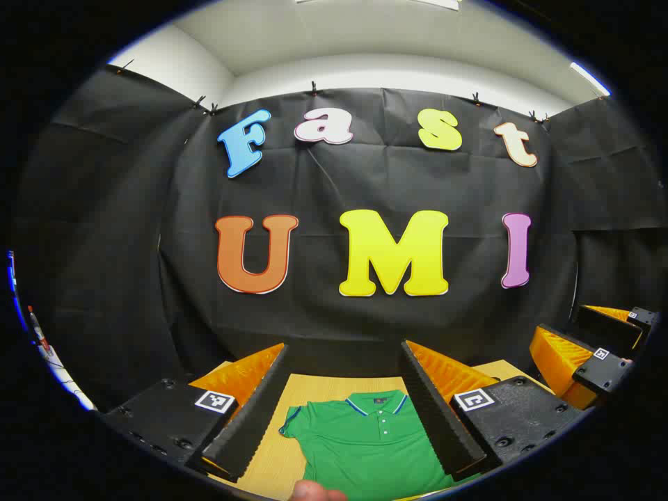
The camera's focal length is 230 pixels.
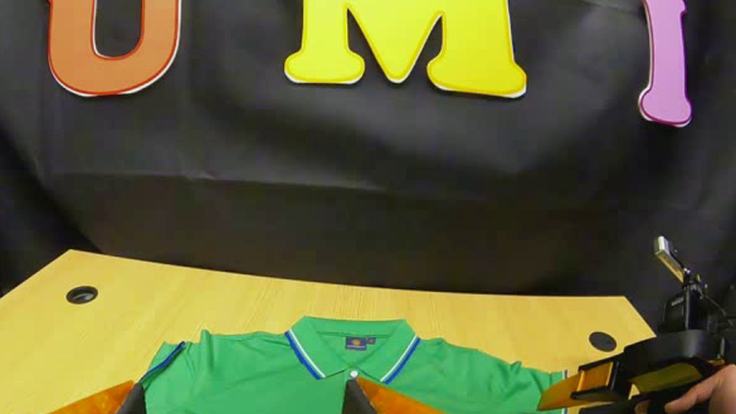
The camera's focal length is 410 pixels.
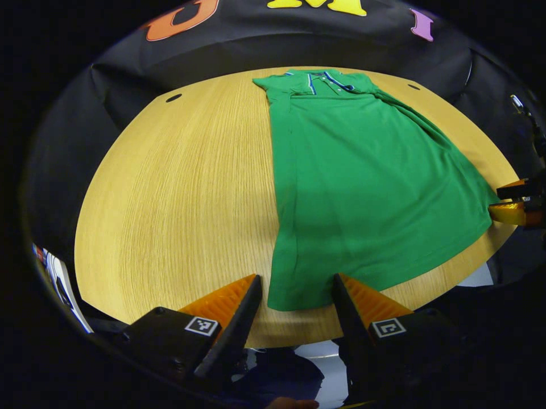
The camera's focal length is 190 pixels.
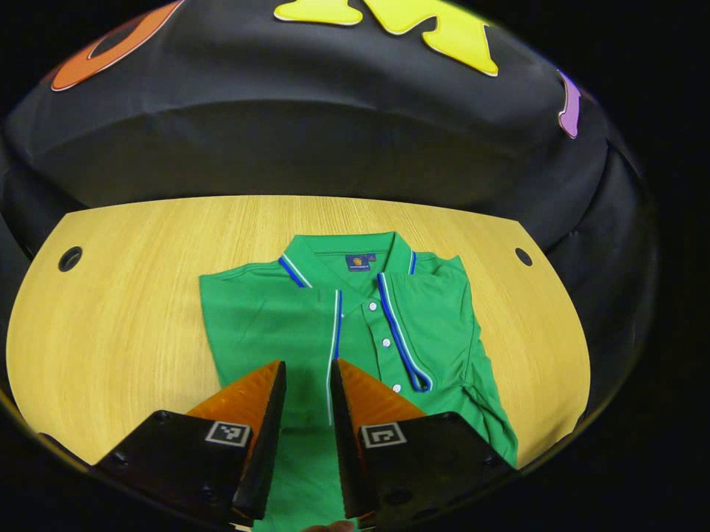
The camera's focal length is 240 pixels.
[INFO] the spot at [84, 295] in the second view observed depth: 480 millimetres
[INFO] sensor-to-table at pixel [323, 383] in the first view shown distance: 600 millimetres
